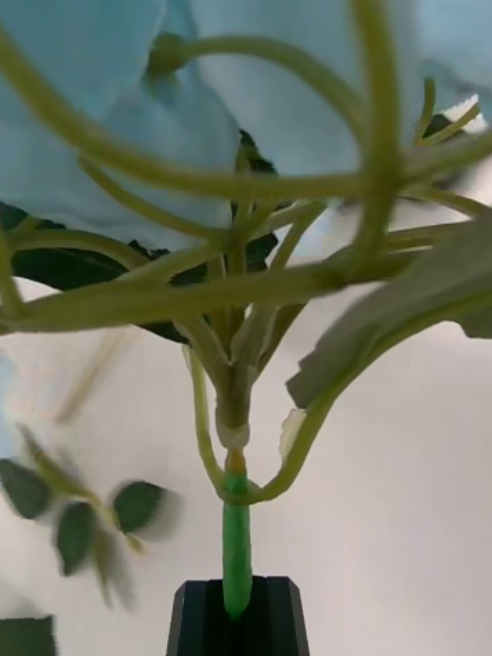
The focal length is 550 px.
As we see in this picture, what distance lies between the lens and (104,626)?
34.2cm

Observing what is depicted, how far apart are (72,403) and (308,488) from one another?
16.9cm

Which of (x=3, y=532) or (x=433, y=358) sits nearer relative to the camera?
(x=433, y=358)

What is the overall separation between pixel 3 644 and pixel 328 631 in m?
0.23

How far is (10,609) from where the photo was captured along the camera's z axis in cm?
38.7

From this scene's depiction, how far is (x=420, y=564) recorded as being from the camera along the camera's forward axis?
249 millimetres

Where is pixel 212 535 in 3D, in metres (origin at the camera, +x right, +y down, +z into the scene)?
(-0.019, 0.116, 0.303)

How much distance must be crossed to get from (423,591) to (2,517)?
296 millimetres

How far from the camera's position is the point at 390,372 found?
0.26 metres

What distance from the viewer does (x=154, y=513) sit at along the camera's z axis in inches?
11.98

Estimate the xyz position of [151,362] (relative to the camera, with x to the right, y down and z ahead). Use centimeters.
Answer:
(-5.6, 2.1, 32.2)

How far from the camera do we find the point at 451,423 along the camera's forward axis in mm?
243

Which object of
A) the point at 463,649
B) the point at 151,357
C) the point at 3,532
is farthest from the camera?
the point at 3,532

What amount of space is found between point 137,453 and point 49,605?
13.9 cm

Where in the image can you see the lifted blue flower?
(68,47)

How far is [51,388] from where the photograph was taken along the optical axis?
36.4 centimetres

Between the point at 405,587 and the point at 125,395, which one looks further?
the point at 125,395

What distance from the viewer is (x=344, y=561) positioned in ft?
0.87
